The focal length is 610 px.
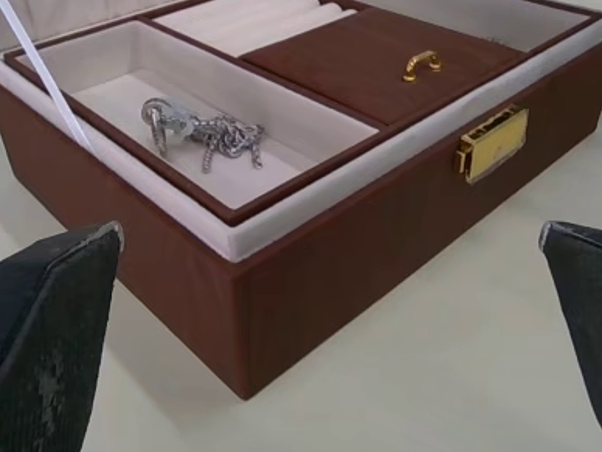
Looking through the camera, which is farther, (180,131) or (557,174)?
(557,174)

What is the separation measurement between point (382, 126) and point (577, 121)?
132 mm

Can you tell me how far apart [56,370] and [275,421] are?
0.376 feet

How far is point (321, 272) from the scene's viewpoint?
17.6 cm

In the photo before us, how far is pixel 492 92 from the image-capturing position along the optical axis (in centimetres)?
21.2

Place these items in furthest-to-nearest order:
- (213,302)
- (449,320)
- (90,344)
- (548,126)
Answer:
(548,126)
(449,320)
(213,302)
(90,344)

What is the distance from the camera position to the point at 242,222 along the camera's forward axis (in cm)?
15.7

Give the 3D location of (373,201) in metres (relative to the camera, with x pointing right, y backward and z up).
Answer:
(0.021, -0.179, 0.007)

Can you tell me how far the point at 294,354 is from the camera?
0.188 m

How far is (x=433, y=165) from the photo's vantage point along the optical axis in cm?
19.6

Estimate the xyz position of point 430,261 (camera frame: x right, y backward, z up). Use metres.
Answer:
(0.048, -0.229, -0.013)

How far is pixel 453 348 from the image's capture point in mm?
199

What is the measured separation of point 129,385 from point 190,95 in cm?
12.1

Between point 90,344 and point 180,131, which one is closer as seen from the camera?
point 90,344

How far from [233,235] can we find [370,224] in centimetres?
4.9

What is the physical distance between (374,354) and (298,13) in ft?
0.544

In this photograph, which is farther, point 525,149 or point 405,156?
point 525,149

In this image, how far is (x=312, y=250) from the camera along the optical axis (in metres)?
0.168

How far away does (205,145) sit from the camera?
22.7 cm

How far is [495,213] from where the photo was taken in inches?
9.94

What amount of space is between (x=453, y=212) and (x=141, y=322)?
115 millimetres

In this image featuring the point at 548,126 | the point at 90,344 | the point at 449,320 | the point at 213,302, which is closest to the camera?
the point at 90,344

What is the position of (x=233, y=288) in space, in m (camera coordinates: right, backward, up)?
(-0.017, -0.153, -0.015)
